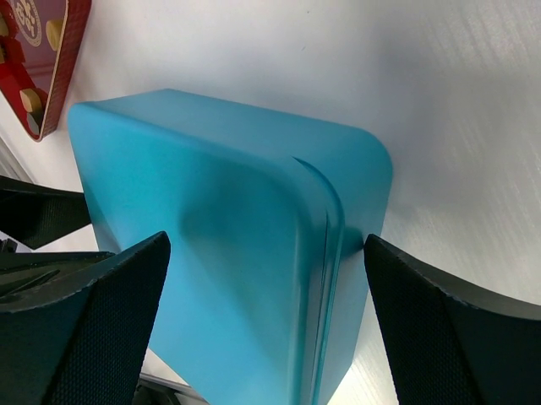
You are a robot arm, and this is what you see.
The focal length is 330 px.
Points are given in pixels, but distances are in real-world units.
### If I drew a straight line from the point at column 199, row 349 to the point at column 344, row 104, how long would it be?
About 15.8 centimeters.

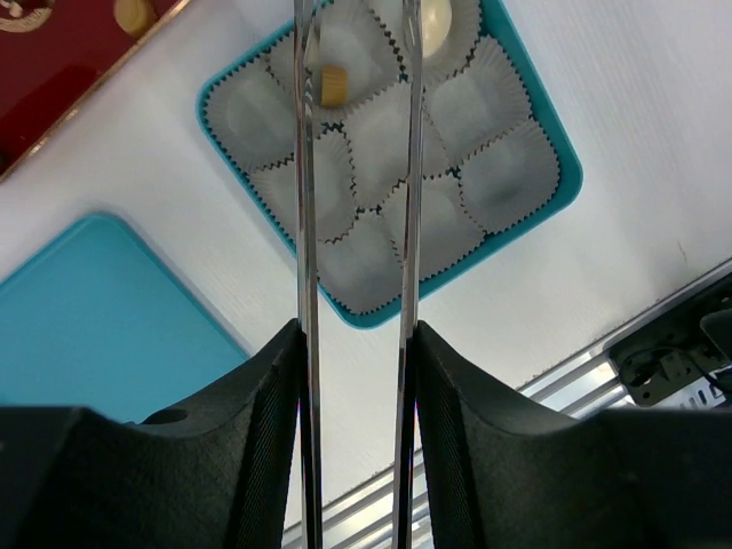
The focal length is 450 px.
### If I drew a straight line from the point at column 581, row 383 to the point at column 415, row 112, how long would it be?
About 27.4 centimeters.

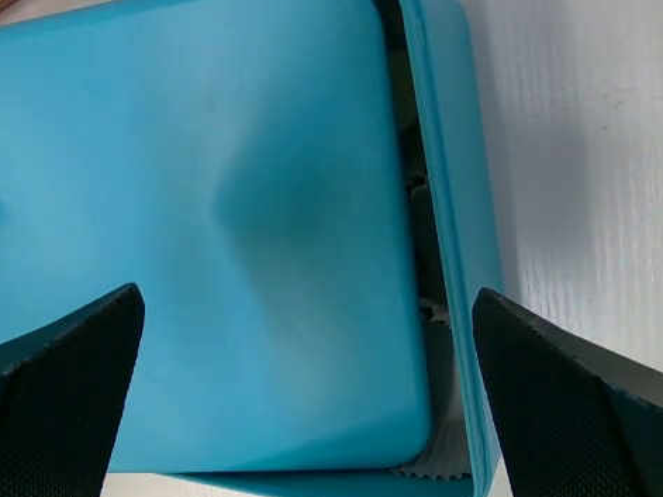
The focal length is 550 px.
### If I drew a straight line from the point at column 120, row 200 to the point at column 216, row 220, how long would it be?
About 3.4 centimeters.

